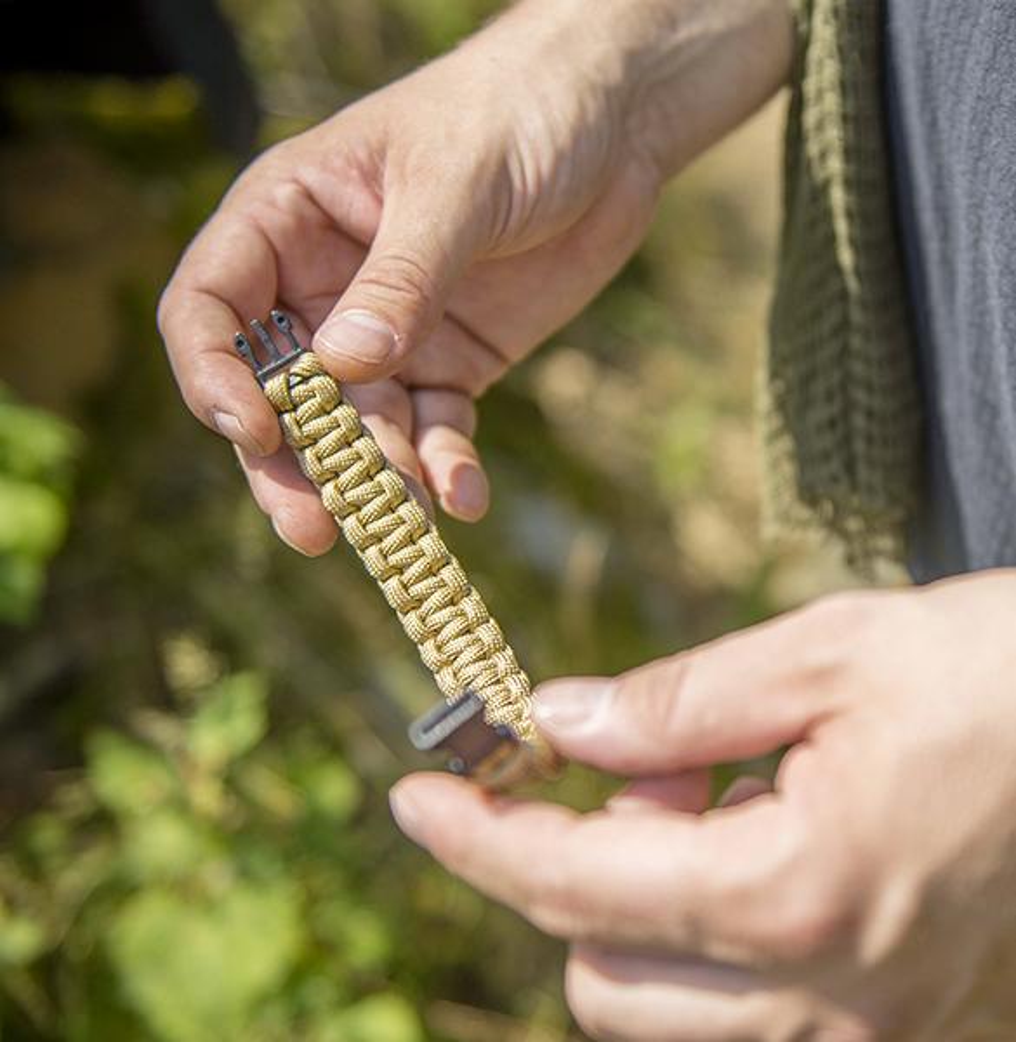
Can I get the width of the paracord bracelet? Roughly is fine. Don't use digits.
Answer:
Twenty-one millimetres.
